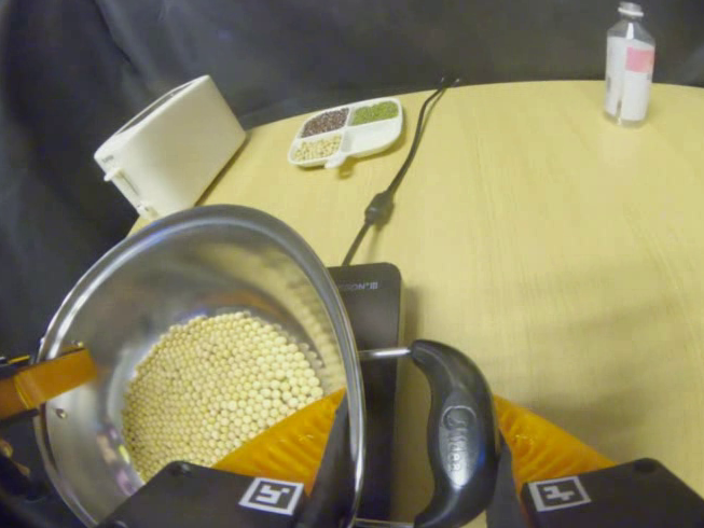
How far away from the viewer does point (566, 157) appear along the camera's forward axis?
12.01 inches

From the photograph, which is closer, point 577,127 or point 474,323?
point 474,323

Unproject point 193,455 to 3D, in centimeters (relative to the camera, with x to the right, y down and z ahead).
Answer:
(-10.8, 13.7, 17.3)

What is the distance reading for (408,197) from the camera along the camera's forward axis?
34.1 cm

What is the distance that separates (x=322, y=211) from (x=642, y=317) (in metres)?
0.32

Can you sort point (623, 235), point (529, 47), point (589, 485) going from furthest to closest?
point (529, 47) → point (623, 235) → point (589, 485)

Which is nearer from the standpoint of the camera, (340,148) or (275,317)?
(275,317)

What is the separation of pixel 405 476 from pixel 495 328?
133 millimetres

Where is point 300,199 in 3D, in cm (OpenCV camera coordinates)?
(-6.1, -8.2, 38.9)

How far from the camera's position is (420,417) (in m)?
0.20

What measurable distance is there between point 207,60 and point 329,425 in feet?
2.23

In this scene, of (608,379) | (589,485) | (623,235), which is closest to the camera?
(589,485)

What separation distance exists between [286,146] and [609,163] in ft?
1.43

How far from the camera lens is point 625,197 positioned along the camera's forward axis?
0.818ft

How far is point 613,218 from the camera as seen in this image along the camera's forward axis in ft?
0.79

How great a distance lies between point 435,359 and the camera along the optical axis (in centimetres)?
12.1

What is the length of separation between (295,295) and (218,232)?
0.07 metres

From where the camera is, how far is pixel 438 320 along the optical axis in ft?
0.81

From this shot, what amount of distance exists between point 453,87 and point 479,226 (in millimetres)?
354

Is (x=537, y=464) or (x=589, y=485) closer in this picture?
(x=589, y=485)

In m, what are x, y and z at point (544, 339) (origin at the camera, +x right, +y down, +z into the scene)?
(0.131, 0.062, 0.207)

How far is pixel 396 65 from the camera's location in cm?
47.7

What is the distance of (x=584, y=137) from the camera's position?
1.037 feet
